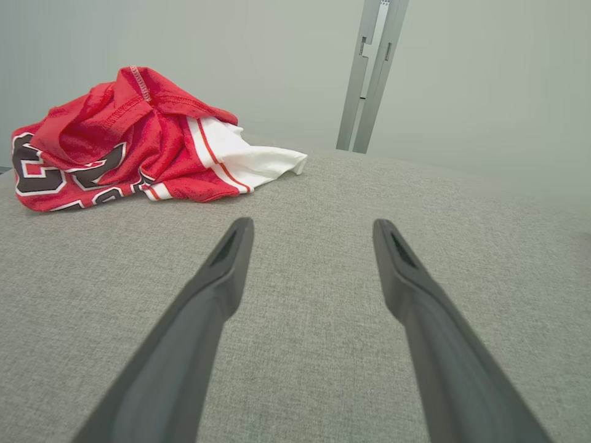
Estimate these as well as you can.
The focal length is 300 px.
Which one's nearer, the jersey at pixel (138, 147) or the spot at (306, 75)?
the jersey at pixel (138, 147)
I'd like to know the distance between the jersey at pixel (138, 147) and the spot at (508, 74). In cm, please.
~73.4 cm
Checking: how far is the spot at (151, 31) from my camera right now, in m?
~0.638 m
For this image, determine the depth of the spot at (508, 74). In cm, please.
~61.2 cm
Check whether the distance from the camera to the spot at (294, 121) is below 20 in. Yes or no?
no
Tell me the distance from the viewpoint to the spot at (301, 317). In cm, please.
~20.8 cm
